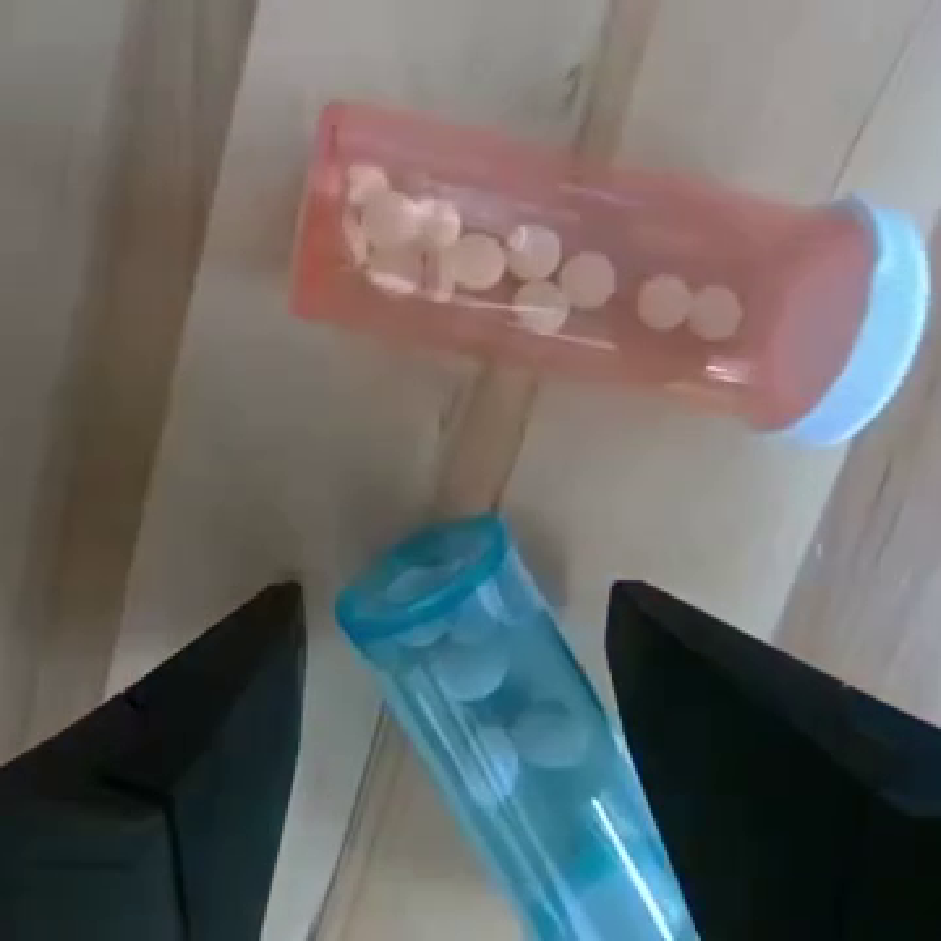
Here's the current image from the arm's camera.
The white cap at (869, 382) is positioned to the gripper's right.
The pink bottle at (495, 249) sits 45 mm from the gripper's fingertips.
